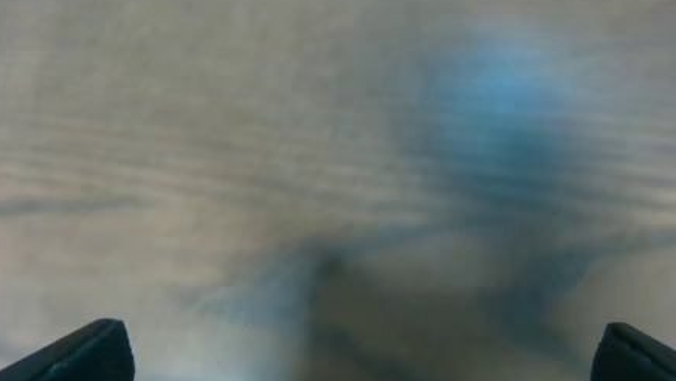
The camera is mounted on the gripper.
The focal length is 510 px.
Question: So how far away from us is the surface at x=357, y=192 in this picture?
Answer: 8.2 inches.

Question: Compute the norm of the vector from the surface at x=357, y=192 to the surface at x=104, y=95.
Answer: About 5.1 inches, straight-line.

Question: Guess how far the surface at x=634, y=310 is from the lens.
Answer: About 7.1 inches.

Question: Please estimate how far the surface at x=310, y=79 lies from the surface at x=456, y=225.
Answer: About 3.6 inches apart.

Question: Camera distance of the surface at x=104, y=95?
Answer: The surface at x=104, y=95 sits about 9.4 inches away.

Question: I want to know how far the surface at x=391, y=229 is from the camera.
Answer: 7.9 inches from the camera.

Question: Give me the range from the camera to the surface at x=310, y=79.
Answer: The camera is 9.0 inches from the surface at x=310, y=79.

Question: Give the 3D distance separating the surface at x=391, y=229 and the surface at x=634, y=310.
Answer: The distance is about 3.7 inches.

